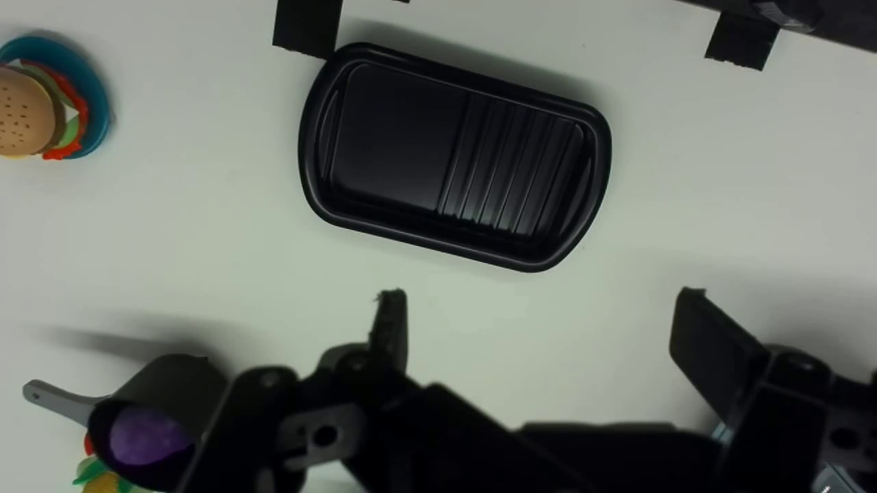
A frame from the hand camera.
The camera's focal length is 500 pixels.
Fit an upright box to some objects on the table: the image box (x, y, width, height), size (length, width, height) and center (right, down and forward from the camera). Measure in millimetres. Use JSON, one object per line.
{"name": "black rectangular tray", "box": [299, 44, 311, 228], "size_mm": [252, 153, 29], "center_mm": [13, -70, 433]}

